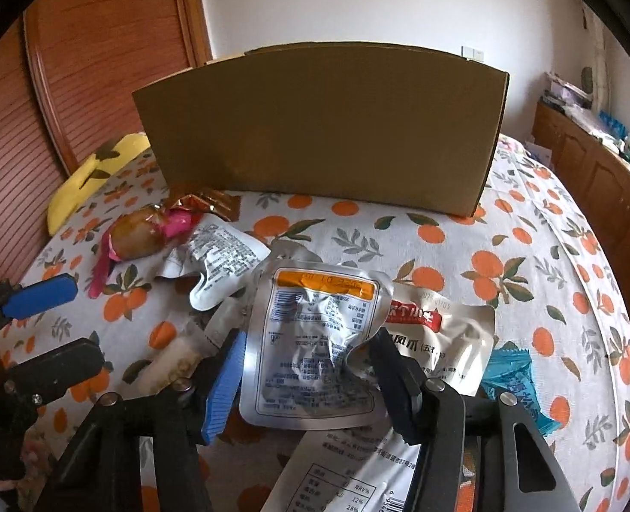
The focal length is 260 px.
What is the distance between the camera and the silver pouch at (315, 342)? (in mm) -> Maybe 105 millimetres.
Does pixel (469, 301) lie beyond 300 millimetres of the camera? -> no
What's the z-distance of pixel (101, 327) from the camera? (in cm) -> Around 14.1 centimetres.
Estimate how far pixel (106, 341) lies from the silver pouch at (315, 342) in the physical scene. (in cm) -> approx 14.8 centimetres
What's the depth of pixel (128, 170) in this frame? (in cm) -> 33.0 centimetres from the camera.
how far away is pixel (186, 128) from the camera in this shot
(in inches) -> That's 7.5 inches.
